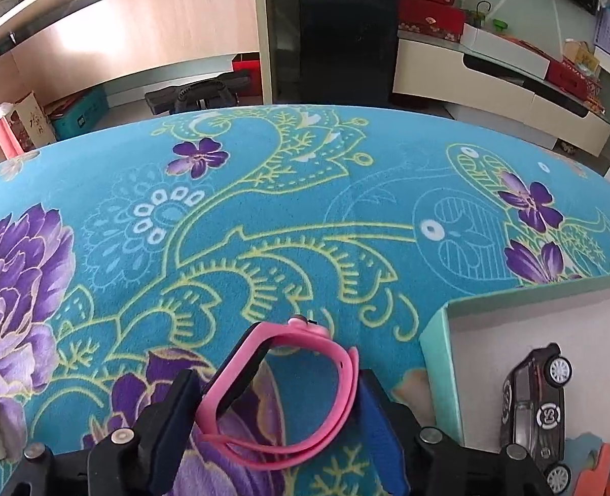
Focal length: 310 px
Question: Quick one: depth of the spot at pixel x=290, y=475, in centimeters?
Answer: 9.5 cm

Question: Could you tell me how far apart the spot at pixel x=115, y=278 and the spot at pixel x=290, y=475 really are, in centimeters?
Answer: 12.9 cm

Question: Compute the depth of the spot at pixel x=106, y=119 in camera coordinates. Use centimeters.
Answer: 120.9 cm

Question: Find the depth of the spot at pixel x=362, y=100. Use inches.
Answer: 41.2 in

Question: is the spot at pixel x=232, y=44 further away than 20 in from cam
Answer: Yes

